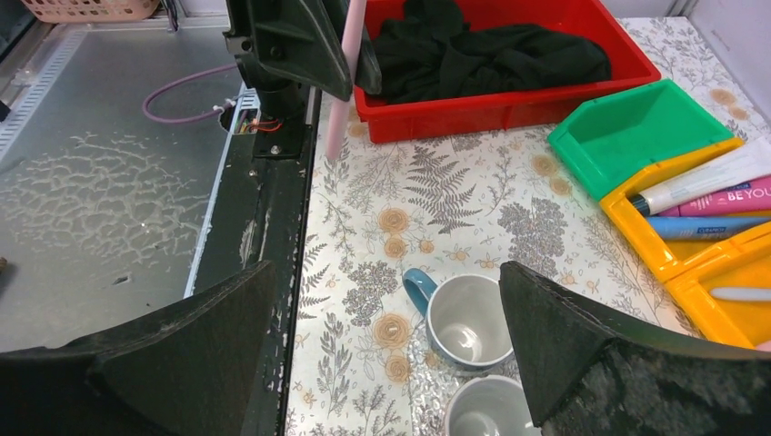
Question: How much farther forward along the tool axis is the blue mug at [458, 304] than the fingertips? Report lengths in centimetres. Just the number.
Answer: 10.7

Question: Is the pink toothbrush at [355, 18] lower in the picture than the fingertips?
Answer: no

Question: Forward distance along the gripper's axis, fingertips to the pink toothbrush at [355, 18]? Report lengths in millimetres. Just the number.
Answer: 121

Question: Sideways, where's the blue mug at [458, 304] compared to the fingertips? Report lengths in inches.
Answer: 2.8 to the right

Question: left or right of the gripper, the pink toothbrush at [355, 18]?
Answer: left

